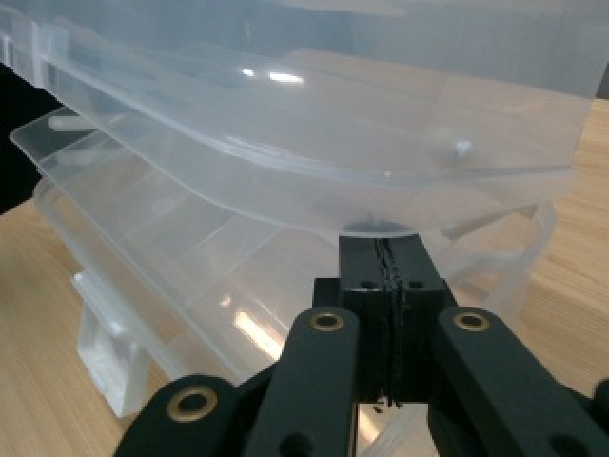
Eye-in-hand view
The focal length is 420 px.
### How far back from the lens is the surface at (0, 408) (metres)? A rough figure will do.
0.31 metres

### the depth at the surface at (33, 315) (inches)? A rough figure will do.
15 inches

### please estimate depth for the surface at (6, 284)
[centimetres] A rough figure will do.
42 centimetres

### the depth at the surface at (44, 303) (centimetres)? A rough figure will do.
39 centimetres

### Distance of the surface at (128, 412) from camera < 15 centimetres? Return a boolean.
false

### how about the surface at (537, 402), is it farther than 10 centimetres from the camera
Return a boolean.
false

